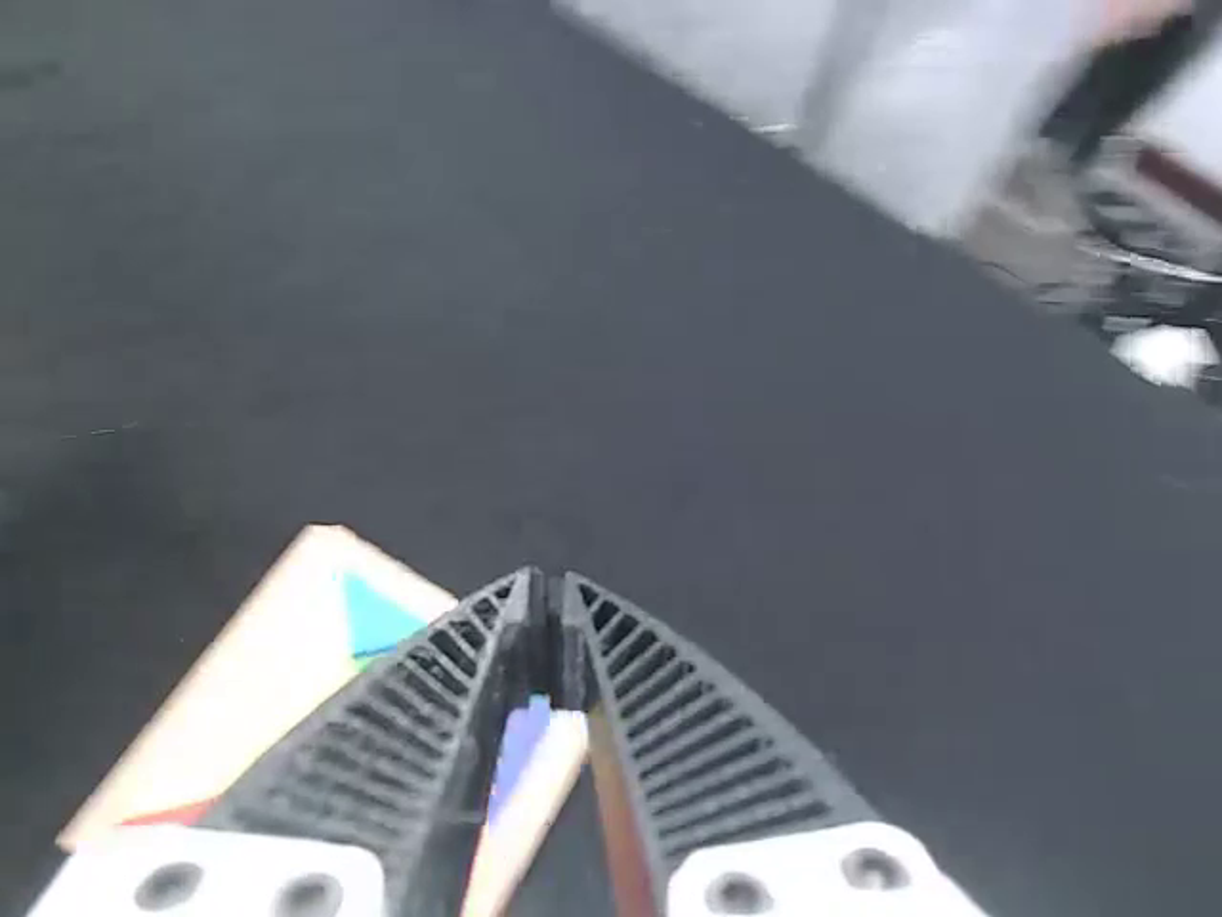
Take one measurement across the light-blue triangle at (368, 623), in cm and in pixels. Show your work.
Actual size ≈ 2.1 cm
Opposite edges: (351, 649), (386, 597)
Size in the image = √((386 - 351)² + (649 - 597)²) = 63 px
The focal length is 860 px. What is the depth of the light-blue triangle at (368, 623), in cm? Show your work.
Depth = focal length × actual size / size in the image = 860 × 2.1 / 63 = 28.7 cm
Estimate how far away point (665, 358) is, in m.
0.37
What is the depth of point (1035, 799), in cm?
32.8
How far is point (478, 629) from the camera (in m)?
0.11
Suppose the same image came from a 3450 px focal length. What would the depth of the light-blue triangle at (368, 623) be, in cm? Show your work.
Depth = focal length × actual size / size in the image = 3450 × 2.1 / 63 = 115.0 cm
